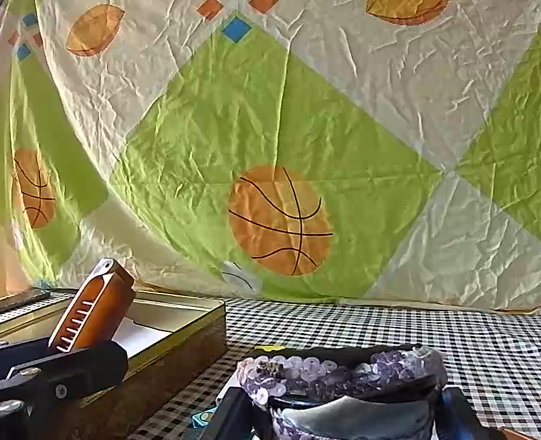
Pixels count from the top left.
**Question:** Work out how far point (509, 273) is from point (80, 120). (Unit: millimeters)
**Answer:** Around 759 mm.

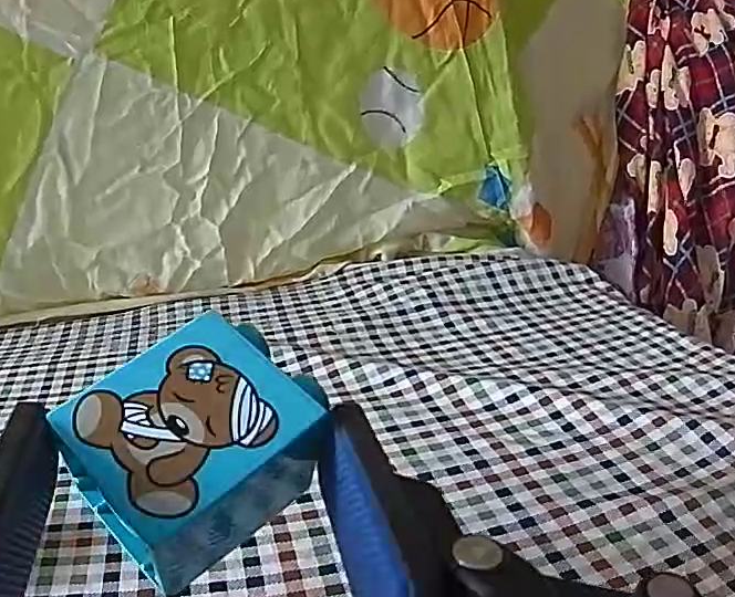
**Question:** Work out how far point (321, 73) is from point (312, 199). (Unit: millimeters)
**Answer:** Around 102 mm.

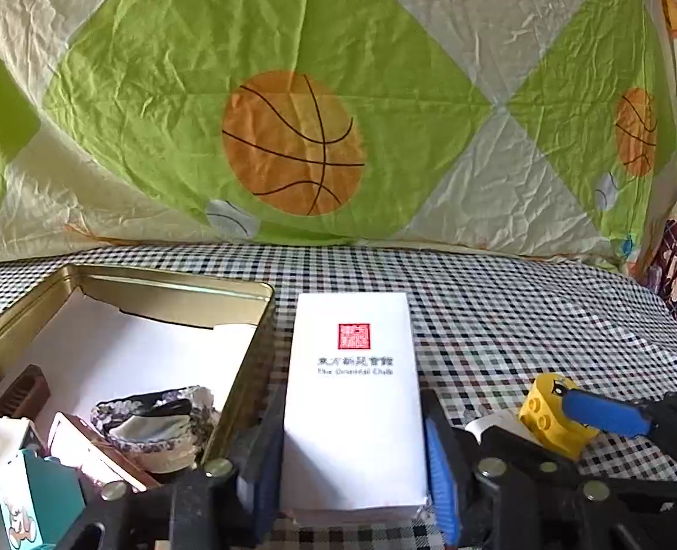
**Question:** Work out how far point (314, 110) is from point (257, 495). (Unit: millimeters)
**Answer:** Around 352 mm.

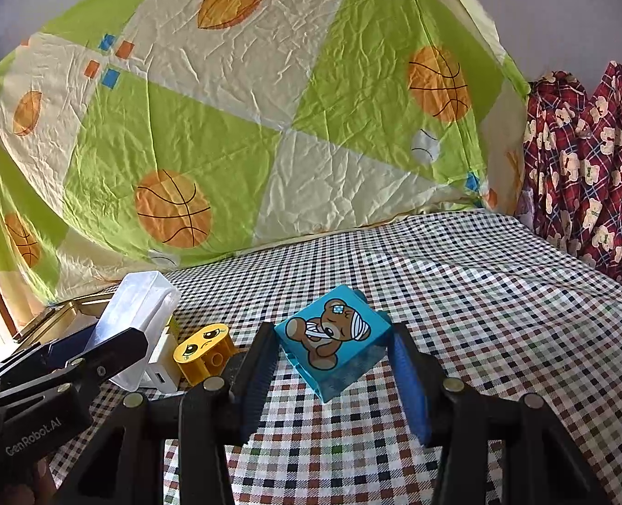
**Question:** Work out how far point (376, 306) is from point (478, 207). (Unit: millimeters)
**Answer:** Around 369 mm.

